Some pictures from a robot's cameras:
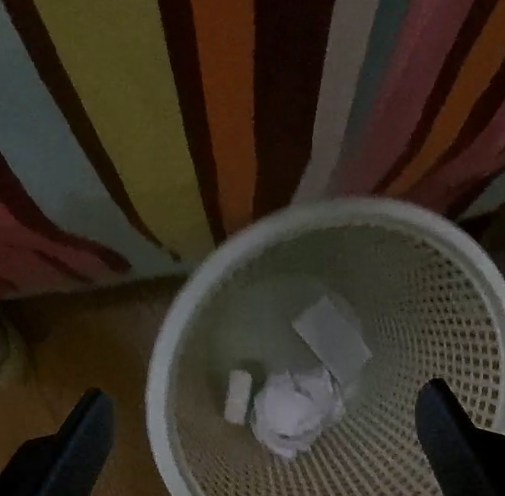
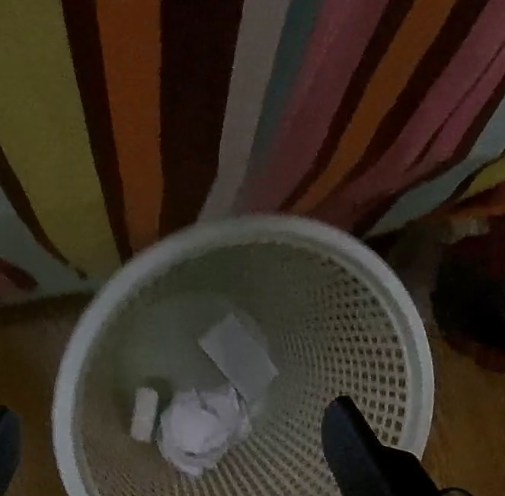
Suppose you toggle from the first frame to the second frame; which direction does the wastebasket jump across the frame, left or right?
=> Left.
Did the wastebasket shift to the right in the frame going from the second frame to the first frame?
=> Yes.
